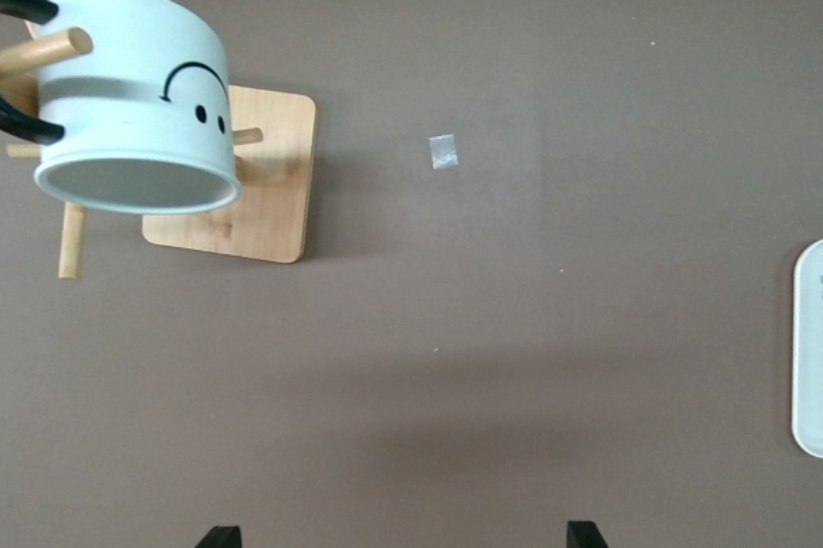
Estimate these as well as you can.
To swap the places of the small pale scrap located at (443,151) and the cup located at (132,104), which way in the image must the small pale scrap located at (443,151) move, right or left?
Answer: left
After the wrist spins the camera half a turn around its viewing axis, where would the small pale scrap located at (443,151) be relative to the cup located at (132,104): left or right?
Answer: left
